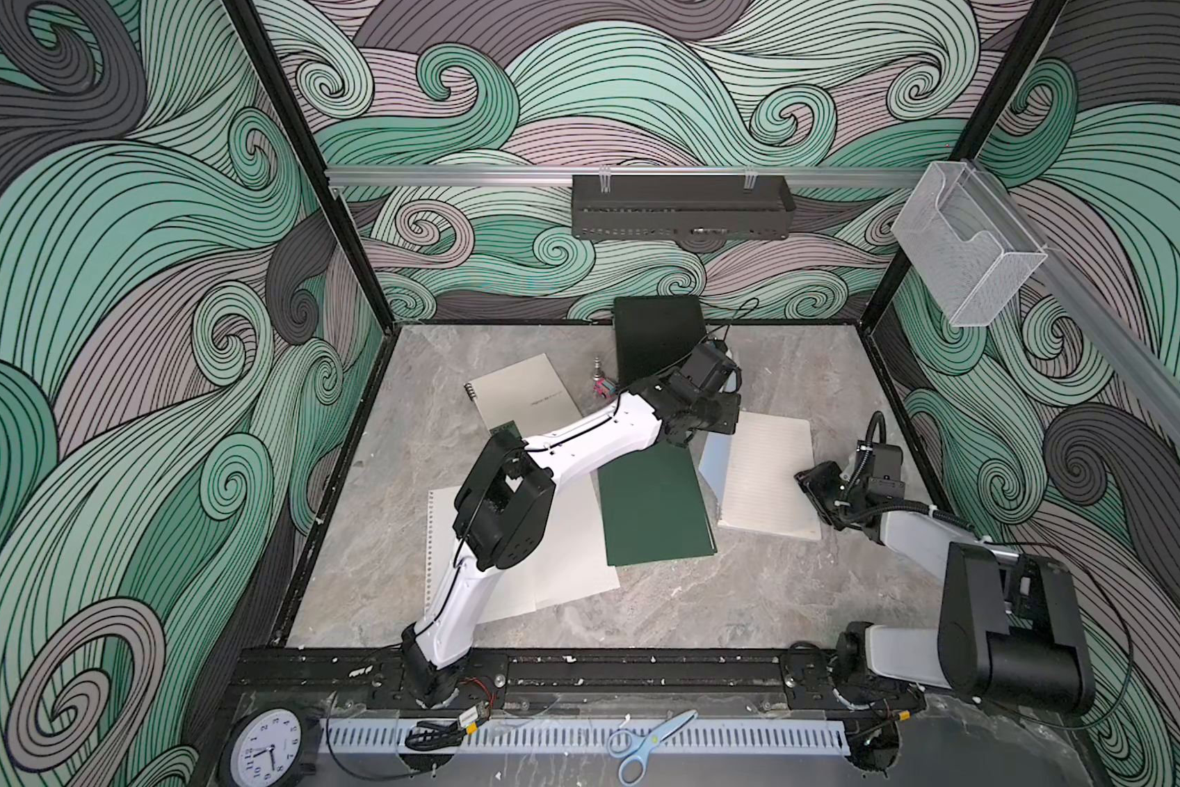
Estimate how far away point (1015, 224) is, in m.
0.791
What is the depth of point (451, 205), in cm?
104.7
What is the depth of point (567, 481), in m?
0.555
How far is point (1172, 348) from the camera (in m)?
0.609
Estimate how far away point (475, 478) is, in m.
0.553
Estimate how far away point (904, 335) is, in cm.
114.8
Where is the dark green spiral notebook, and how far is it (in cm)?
(653, 506), 93.1 cm
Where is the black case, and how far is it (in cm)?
(650, 330), 116.6 cm
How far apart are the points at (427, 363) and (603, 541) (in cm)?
58.0
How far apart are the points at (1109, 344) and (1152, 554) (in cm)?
26.7
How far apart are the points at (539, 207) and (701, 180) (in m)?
0.334
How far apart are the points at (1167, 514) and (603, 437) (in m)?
0.692
